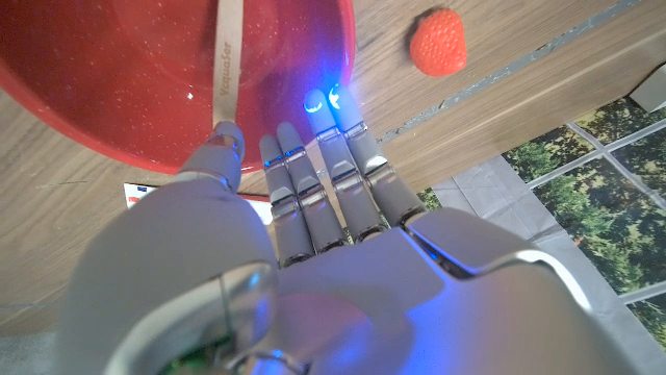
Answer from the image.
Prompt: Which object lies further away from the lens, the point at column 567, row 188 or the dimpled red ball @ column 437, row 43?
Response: I'd go with the point at column 567, row 188.

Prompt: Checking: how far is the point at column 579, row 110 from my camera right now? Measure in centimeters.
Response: 43.2 centimeters, roughly.

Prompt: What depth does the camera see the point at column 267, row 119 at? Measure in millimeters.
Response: Depth: 185 millimeters.

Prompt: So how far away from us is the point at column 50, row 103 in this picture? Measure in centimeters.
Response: The depth is 11.2 centimeters.

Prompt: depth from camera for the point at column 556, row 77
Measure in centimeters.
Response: I'd say 31.9 centimeters.

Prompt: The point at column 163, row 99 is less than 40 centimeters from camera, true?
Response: yes

